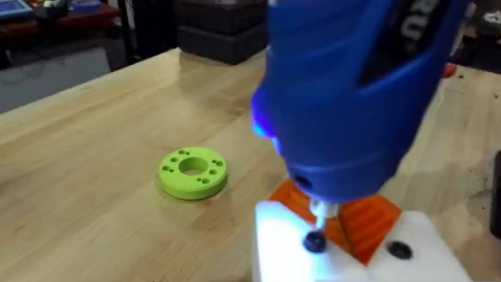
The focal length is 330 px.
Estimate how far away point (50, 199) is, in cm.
39.4
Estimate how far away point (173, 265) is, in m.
0.330
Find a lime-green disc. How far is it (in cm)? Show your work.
Location: (192, 172)
Endpoints: (158, 173), (226, 173)
Apparent span = 226 - 158 = 68 px
True span ≈ 8.6 cm
Distance = focal length × true span / apparent span = 330 × 8.6 / 68 = 41.7 cm
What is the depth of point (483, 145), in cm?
53.3
